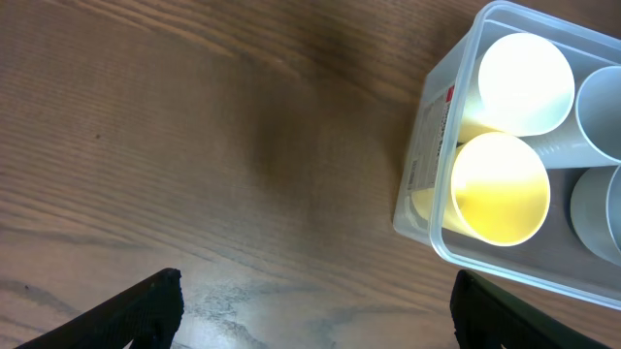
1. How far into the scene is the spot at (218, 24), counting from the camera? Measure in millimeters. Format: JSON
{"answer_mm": 291}
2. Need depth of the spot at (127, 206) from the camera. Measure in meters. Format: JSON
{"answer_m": 0.263}
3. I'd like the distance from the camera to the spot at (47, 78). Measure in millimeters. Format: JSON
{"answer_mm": 265}
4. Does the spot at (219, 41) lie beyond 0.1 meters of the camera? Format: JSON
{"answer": true}
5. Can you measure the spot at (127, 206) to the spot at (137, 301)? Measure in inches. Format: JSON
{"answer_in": 8.7}
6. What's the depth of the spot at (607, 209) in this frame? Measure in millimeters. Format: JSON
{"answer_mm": 284}
